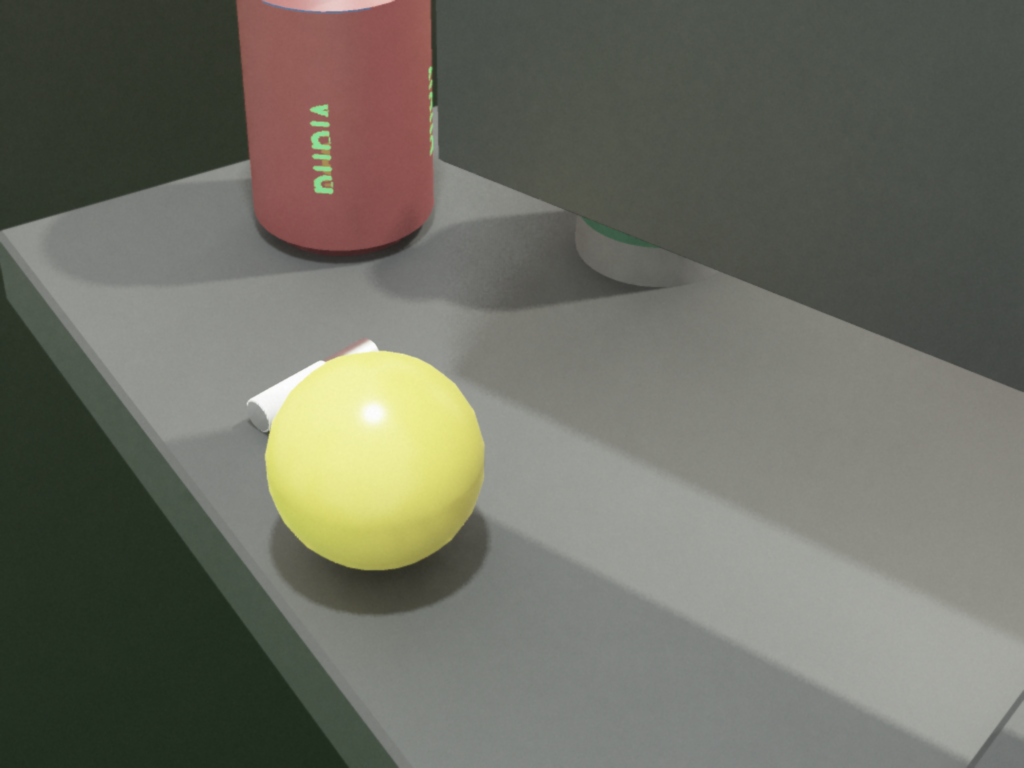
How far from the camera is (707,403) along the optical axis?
0.549 meters

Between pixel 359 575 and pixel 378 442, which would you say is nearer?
pixel 378 442

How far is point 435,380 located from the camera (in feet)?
1.543

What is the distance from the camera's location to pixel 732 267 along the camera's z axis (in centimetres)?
45.5

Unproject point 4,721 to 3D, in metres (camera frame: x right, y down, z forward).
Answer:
(-0.303, 0.202, 1.105)

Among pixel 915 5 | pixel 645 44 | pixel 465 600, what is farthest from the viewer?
pixel 465 600

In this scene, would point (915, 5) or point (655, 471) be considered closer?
point (915, 5)

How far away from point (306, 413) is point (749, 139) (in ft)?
0.420

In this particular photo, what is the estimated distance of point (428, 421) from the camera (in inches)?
18.08

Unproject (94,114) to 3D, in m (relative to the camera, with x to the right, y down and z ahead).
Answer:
(-0.209, -0.135, 0.926)

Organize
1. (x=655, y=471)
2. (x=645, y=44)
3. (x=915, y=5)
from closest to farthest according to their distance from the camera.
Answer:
(x=915, y=5)
(x=645, y=44)
(x=655, y=471)

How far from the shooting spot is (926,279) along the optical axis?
421mm

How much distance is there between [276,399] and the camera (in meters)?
0.532

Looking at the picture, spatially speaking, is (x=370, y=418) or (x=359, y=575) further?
(x=359, y=575)

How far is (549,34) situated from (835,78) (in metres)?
0.079

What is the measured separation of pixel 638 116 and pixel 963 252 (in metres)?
0.087

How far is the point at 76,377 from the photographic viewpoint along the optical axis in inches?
23.19

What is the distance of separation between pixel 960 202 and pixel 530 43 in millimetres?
118

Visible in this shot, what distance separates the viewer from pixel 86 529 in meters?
1.063

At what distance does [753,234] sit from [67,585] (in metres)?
0.722

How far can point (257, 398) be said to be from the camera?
53.2 centimetres

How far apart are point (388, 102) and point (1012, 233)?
0.774 feet

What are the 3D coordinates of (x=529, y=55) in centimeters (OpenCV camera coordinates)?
(0.4, -8.2, 46.3)
